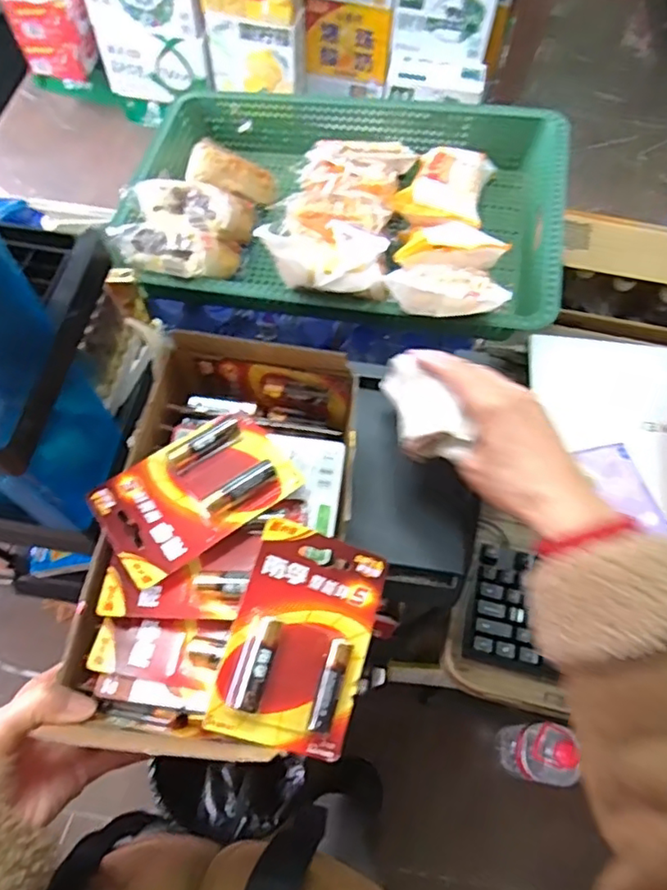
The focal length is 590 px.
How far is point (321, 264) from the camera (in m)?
0.623
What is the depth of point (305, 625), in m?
0.327
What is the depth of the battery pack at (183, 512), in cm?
37.1
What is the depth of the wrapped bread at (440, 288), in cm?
58.9
